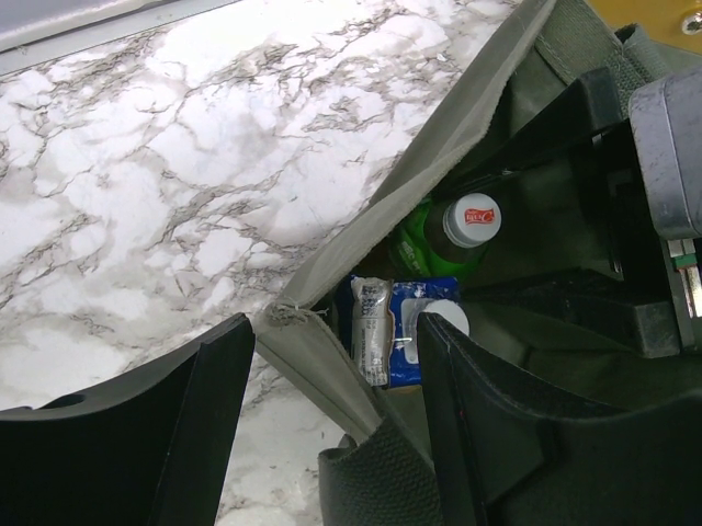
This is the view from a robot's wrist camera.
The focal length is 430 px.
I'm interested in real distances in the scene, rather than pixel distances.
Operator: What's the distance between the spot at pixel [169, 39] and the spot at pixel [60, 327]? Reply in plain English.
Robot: The distance of the spot at pixel [169, 39] from the spot at pixel [60, 327] is about 12.4 inches.
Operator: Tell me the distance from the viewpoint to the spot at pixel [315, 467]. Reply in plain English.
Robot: In this image, the depth of the spot at pixel [315, 467] is roughly 16.6 inches.
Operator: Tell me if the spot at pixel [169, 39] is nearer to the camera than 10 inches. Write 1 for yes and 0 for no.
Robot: 0
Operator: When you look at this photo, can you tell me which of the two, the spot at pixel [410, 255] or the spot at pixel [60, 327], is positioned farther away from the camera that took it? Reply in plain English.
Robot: Of the spot at pixel [410, 255] and the spot at pixel [60, 327], the one with the larger depth is the spot at pixel [60, 327].
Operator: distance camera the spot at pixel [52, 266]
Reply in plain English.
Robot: The z-distance from the camera to the spot at pixel [52, 266] is 15.9 inches.
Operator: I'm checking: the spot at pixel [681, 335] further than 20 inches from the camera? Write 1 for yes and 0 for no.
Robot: 0
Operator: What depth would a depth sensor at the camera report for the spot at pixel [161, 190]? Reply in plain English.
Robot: Relative to the camera, the spot at pixel [161, 190] sits at a depth of 17.0 inches.
